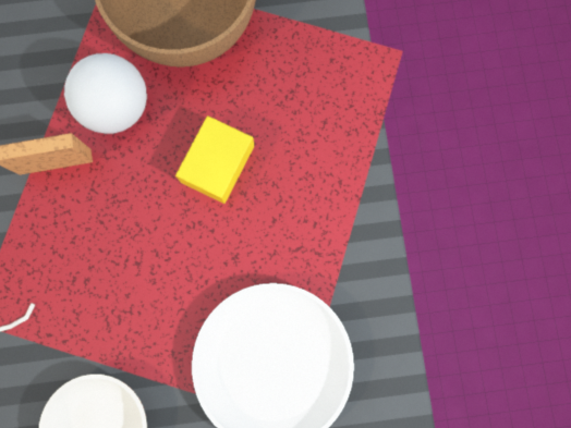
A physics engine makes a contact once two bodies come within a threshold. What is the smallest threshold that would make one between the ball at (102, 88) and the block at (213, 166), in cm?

~5.2 cm.

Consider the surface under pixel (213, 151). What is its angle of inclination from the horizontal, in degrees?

~0°.

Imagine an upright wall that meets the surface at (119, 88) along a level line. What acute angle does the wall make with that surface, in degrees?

~54°.

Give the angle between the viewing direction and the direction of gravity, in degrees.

~9°.

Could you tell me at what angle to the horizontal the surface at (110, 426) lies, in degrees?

~0°.

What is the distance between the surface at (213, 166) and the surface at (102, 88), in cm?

~10.6 cm.

